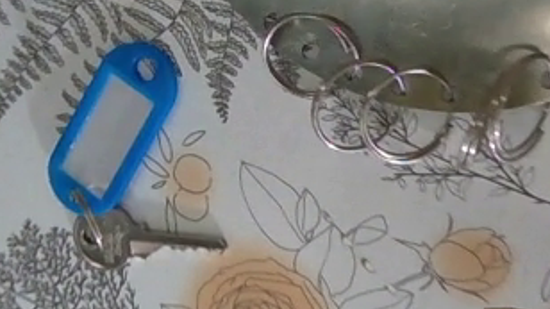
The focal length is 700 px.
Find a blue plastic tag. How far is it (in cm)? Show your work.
Pixel: (116, 120)
Opposite edges: (68, 208), (157, 47)
Size in the image = √((157 - 68)² + (208 - 47)²) = 184 px
Real size ≈ 4.9 cm
Distance from the camera = focal length · real size / size in the image = 700 · 4.9 / 184 = 18.6 cm
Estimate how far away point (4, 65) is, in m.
0.184
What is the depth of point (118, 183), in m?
0.178
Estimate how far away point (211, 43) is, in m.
0.173
